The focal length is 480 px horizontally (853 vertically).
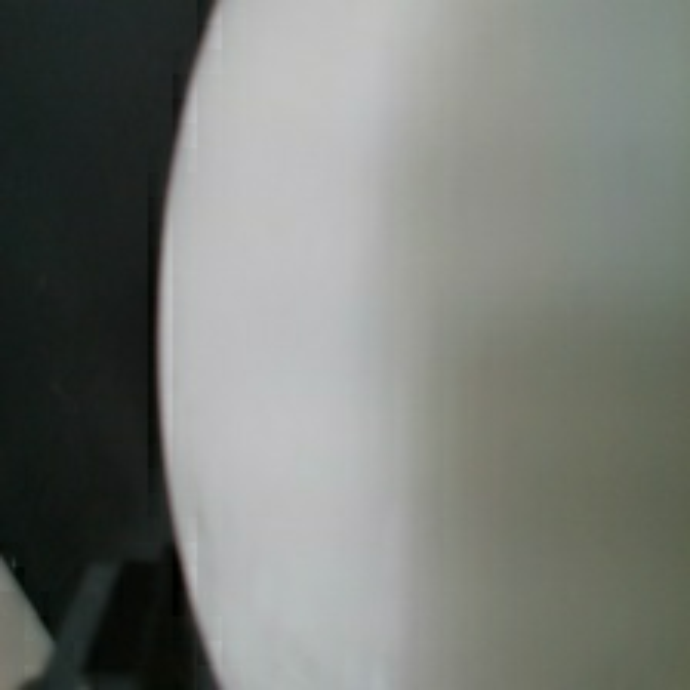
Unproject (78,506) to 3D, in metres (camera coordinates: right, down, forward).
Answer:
(-0.053, 0.018, 0.096)

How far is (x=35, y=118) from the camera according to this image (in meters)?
0.079

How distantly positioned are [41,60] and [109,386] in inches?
1.28

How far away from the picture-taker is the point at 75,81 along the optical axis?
7.7 cm

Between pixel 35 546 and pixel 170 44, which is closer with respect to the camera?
pixel 170 44

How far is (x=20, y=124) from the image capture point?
0.259ft

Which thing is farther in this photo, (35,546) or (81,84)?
(35,546)

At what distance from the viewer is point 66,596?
3.97 inches

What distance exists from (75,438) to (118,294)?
0.020 m

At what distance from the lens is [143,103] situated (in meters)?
0.078

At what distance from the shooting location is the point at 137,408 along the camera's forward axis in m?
0.090

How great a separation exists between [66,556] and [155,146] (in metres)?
0.053

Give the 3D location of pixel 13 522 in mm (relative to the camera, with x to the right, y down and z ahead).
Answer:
(-67, 21, 97)

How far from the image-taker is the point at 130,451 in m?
0.093

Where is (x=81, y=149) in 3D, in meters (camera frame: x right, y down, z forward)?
(-0.044, -0.017, 0.080)

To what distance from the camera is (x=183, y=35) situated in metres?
0.075

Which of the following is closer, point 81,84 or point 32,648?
point 81,84

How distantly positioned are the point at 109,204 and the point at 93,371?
0.061 feet

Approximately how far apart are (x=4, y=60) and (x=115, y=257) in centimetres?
2.3

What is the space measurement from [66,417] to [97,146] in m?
0.031

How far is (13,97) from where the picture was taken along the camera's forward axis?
0.078 m
